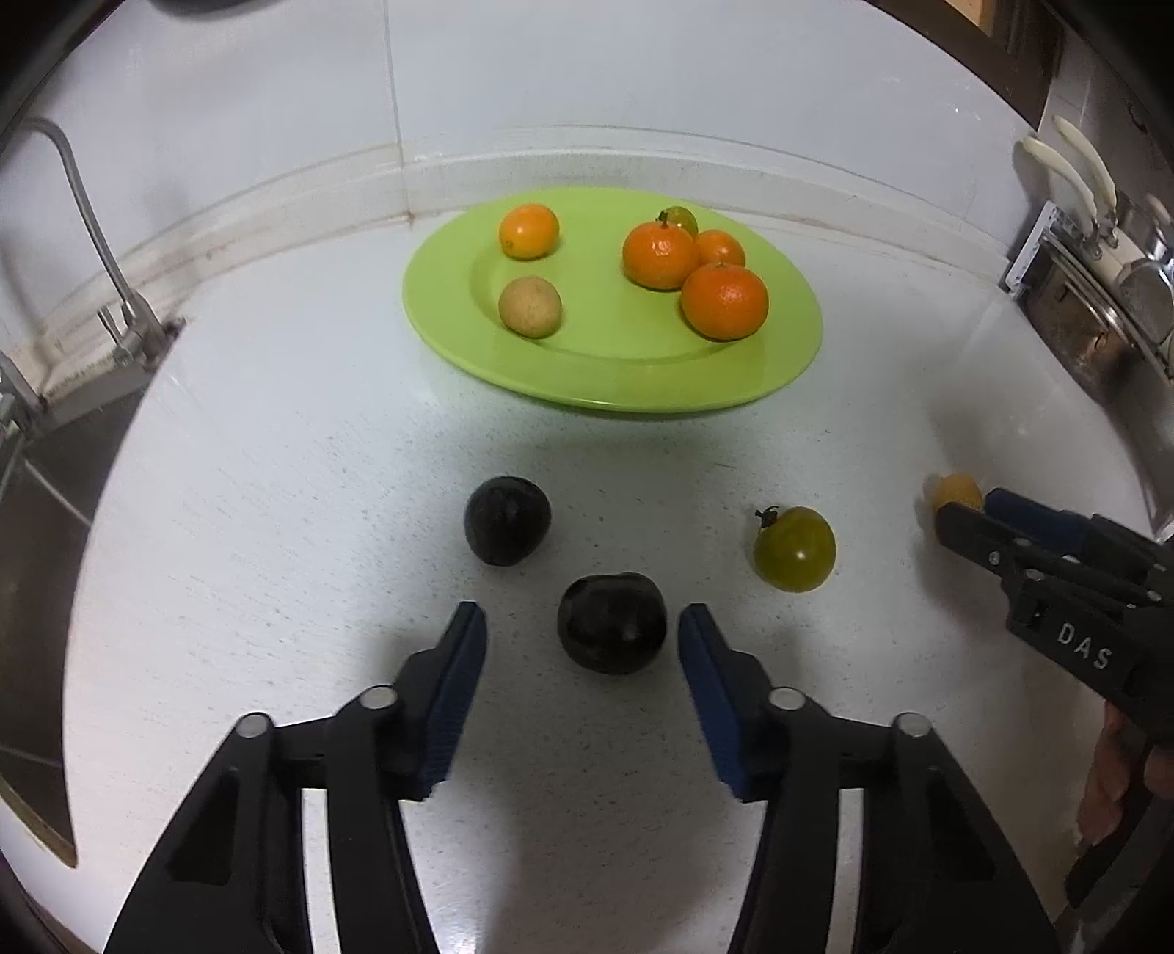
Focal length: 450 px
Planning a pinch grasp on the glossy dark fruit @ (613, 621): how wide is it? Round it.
1 in.

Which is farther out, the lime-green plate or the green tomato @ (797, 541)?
The lime-green plate.

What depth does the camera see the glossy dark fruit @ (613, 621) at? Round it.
4 in.

